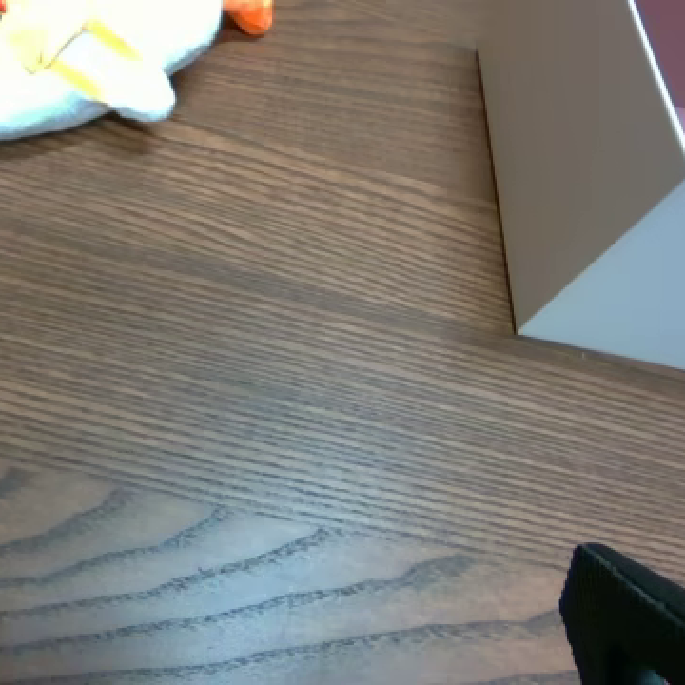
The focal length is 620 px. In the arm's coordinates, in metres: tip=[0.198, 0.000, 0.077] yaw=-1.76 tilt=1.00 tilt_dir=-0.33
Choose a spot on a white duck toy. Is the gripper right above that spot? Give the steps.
White duck toy: at (8, 67)
Where the gripper would land: (191, 622)
Error right in the picture: about -0.081 m
Error up in the picture: about 0.171 m
Picture right, in the arm's axes = (cos(yaw), sin(yaw)) = (cos(-1.76), sin(-1.76)) = (-0.188, -0.982)
Picture up, in the arm's axes = (-sin(yaw), cos(yaw)) = (0.982, -0.188)
Move = error right * picture right + error up * picture up = -0.081 * (-0.188, -0.982) + 0.171 * (0.982, -0.188) = (0.183, 0.047) m
New position = tip + move = (0.198, 0.000) + (0.183, 0.047) = (0.381, 0.047) m
Distance to move = sqrt(0.183^2 + 0.047^2) = 0.189 m
Lined up (within 0.02 m)? 0.189 >= 0.02, so no
